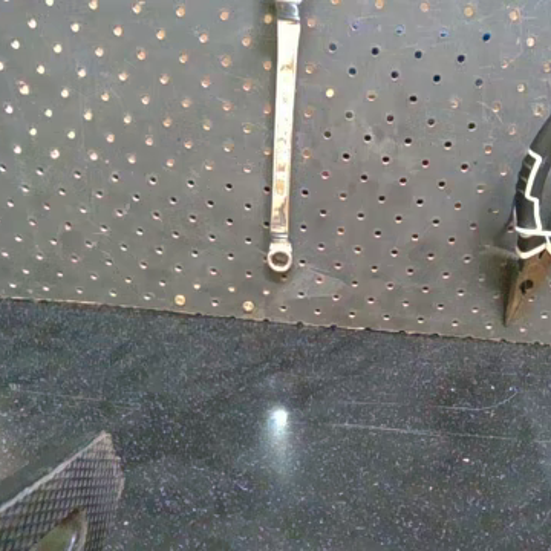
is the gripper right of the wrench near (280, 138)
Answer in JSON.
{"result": true}

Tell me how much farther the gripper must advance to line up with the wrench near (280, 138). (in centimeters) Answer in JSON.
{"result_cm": 24.9}

